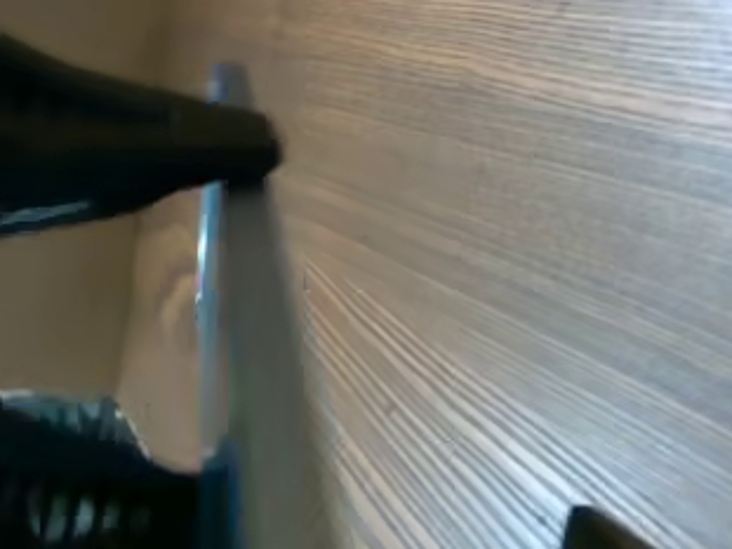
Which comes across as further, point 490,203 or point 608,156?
point 490,203

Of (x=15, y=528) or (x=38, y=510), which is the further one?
(x=38, y=510)

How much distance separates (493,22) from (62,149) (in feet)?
0.947

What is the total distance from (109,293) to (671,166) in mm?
648

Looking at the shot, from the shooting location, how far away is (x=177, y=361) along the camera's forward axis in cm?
66.8

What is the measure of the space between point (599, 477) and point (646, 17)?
166 mm

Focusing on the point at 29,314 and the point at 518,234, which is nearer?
the point at 518,234

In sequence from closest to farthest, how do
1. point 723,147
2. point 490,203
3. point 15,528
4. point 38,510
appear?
1. point 15,528
2. point 38,510
3. point 723,147
4. point 490,203

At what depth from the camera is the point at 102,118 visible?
10.2cm

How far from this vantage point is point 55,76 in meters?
0.103

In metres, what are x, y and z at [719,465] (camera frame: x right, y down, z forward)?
(0.111, 0.060, 0.253)

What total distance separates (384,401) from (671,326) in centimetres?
17.2

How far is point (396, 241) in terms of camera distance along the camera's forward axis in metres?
0.398

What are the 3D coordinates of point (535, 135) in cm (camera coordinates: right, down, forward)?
(6.9, -5.7, 32.0)

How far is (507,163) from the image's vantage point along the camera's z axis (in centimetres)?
33.2

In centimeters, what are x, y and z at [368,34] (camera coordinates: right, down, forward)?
(0.1, -13.4, 42.4)

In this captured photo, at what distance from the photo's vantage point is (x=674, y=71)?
0.879ft

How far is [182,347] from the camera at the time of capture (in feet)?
2.155

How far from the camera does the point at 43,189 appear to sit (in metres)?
0.086

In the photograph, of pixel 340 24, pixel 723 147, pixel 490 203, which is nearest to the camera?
pixel 723 147

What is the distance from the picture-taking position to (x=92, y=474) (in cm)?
14.0

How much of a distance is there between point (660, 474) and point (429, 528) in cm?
13.5

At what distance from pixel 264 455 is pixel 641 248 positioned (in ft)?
0.787
